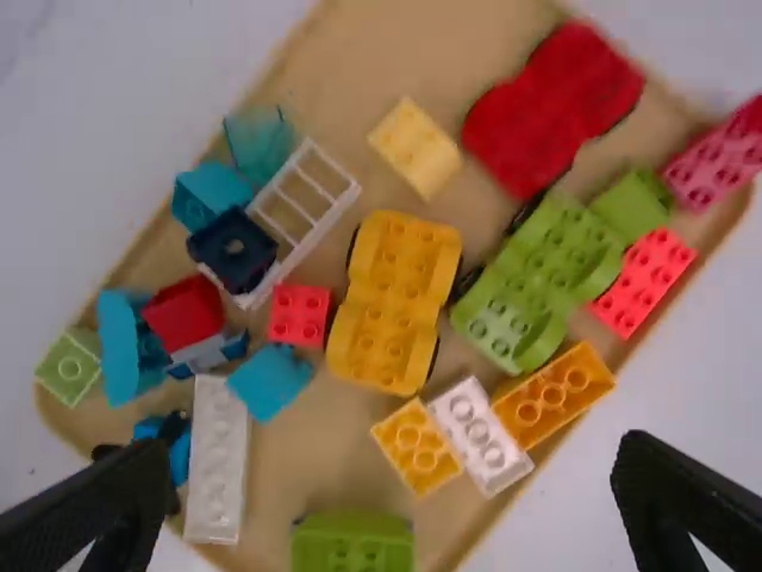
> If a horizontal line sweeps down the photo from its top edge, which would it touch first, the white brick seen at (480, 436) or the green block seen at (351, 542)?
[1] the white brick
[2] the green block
[1] the white brick
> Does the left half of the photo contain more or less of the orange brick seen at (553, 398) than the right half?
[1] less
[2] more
[1] less
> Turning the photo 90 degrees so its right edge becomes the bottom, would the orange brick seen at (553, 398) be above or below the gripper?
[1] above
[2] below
[2] below
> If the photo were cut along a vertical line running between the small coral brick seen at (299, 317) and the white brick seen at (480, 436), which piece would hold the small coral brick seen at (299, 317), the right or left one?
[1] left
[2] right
[1] left
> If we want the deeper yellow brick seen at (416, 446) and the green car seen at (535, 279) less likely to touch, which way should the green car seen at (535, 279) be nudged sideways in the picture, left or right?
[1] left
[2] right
[2] right
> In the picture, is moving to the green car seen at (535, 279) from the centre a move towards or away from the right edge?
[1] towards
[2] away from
[1] towards
